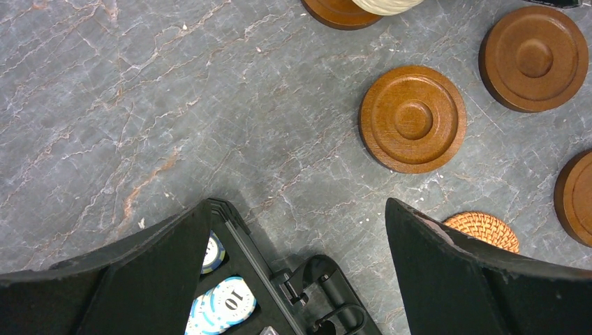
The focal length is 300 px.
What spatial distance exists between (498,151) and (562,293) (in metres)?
0.32

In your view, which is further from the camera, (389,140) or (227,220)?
(389,140)

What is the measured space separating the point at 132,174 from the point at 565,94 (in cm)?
45.3

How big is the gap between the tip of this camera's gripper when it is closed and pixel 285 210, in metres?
0.16

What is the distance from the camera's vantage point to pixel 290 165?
310 mm

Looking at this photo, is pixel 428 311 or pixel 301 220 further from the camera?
pixel 301 220

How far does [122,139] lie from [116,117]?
23 mm

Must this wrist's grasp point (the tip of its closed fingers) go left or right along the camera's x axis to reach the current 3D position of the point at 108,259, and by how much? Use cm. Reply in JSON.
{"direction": "left", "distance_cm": 4.8}

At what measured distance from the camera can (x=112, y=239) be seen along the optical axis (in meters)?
0.30

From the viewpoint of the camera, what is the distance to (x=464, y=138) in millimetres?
316

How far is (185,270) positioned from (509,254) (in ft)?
0.35

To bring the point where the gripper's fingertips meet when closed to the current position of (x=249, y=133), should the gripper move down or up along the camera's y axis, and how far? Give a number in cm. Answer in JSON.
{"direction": "up", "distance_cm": 5.4}

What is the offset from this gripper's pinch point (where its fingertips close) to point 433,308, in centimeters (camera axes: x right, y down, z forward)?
(4.5, 2.7, -5.3)

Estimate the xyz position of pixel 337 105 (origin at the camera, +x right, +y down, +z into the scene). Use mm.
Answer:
(38, -65, 313)

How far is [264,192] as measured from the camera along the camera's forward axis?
0.31 m

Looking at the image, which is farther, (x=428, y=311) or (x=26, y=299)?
(x=428, y=311)

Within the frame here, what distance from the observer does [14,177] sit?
0.30 metres

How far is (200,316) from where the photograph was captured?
26.0 cm

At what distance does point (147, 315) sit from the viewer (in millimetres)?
86

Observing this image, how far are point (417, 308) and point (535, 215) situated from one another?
11.52 inches

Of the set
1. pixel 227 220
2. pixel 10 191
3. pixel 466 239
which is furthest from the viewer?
pixel 10 191

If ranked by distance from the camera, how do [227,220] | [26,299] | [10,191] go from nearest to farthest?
[26,299], [227,220], [10,191]

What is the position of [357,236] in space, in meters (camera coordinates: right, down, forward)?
(0.059, 0.071, 0.311)

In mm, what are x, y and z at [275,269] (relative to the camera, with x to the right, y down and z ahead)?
(-26, 104, 308)

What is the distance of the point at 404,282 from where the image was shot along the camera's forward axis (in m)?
0.12

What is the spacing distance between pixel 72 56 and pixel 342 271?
35.1cm

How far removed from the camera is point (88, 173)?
0.30 m
